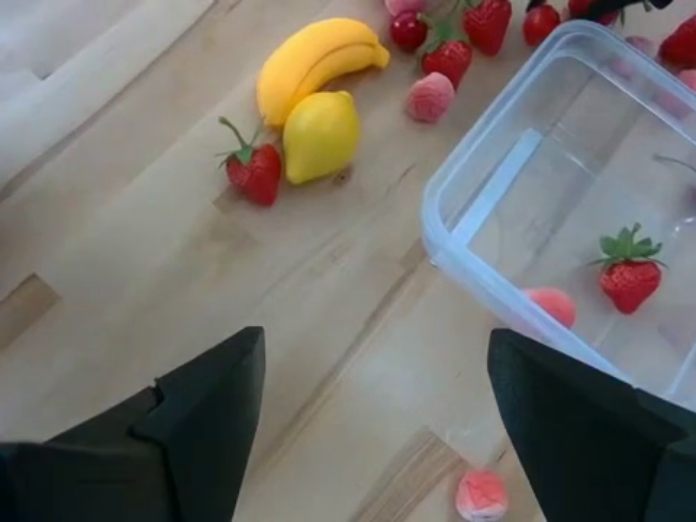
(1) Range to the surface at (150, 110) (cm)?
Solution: 29.0 cm
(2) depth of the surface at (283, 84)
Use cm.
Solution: 27.8 cm
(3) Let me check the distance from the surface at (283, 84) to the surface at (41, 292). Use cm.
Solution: 18.1 cm
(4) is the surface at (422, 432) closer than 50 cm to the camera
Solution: Yes
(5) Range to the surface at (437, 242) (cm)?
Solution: 22.6 cm
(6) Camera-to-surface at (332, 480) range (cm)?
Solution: 25.2 cm
